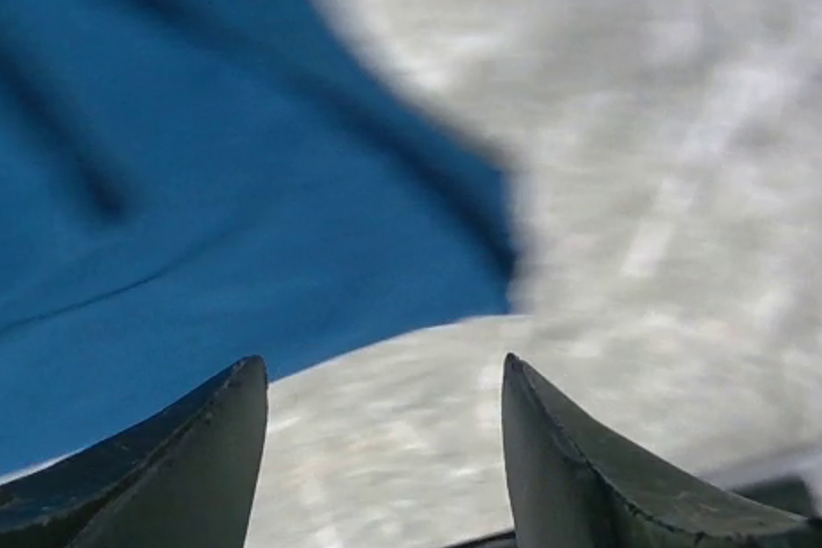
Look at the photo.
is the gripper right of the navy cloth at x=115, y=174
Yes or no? Yes.
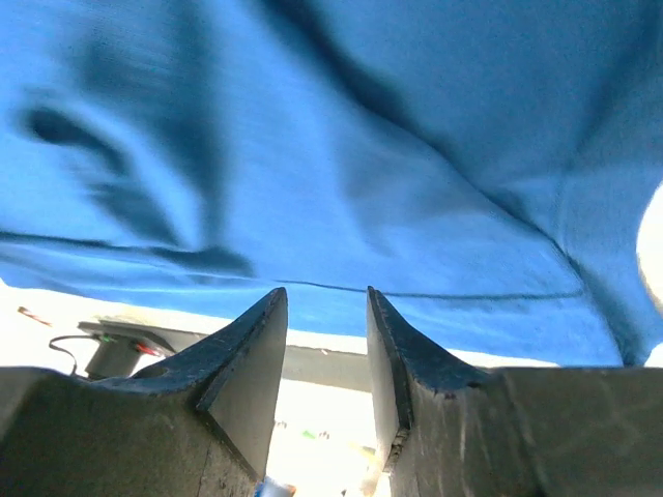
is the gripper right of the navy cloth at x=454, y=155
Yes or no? No.
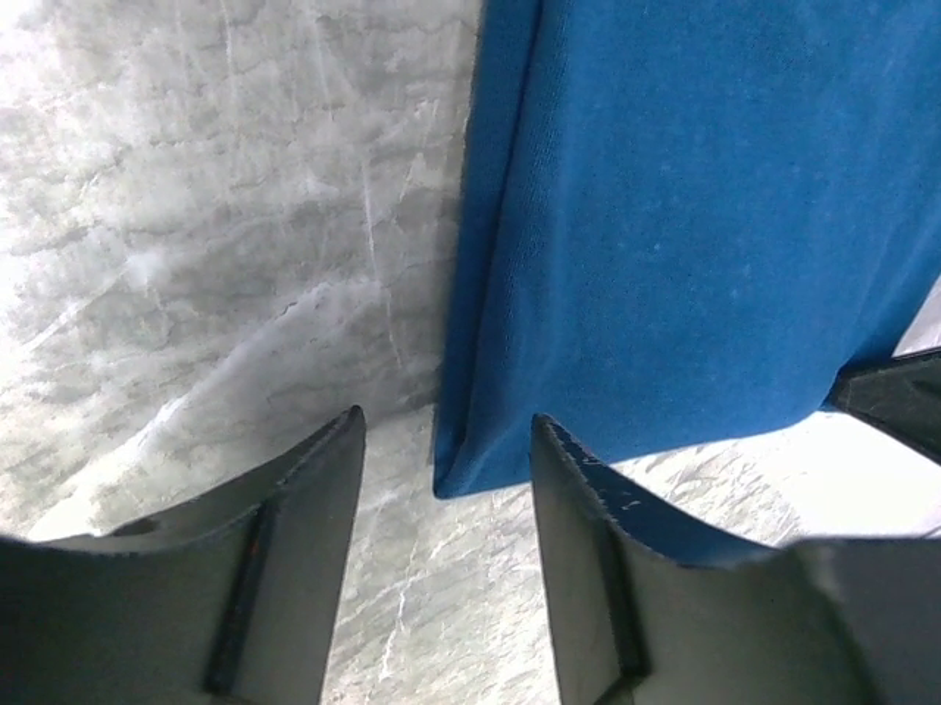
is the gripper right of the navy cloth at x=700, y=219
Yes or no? No.
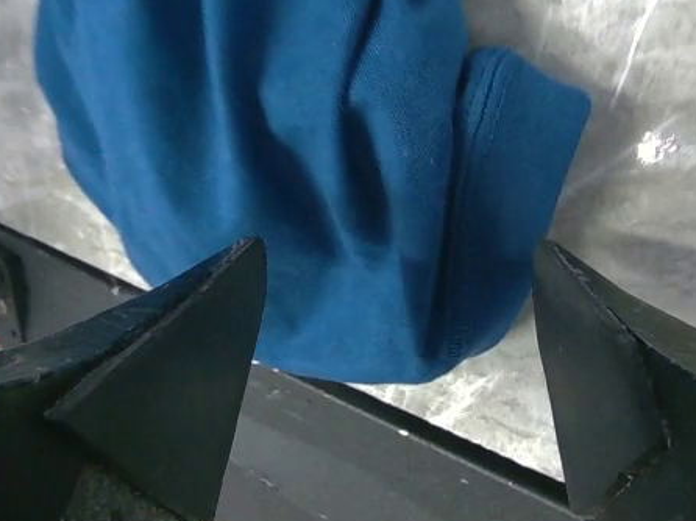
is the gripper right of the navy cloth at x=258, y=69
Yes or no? Yes.
